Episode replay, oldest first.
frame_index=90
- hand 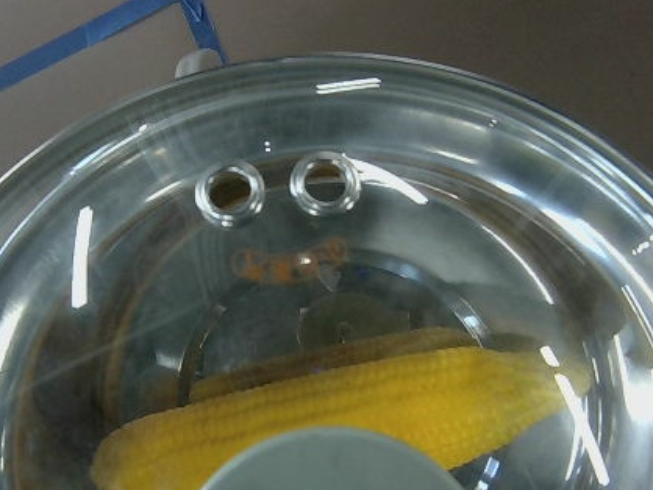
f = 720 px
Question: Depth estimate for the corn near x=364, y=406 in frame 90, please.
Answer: 24.4 centimeters

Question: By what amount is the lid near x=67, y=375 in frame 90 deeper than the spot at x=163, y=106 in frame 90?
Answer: 3.8 centimeters

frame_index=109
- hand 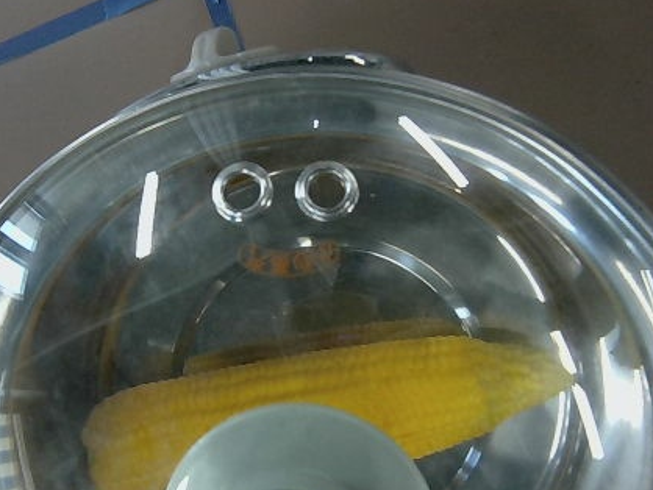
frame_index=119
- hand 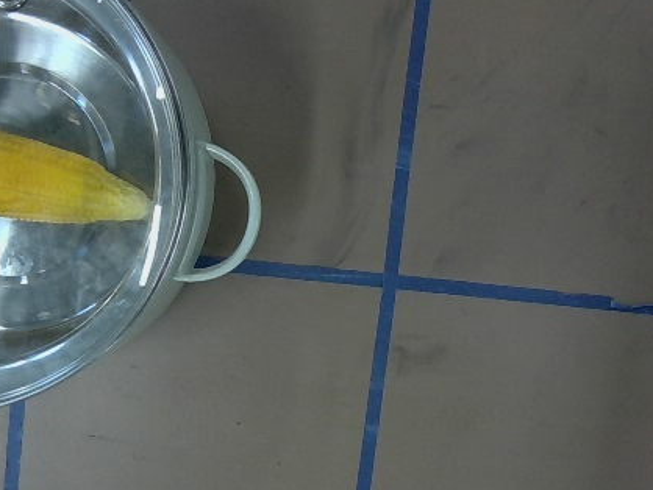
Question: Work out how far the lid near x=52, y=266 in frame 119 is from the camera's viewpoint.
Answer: 42.7 centimeters

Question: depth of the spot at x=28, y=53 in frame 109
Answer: 33.5 centimeters

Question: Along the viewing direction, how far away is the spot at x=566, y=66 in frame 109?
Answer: 32.1 centimeters

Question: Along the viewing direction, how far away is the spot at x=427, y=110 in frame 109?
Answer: 19.9 centimeters

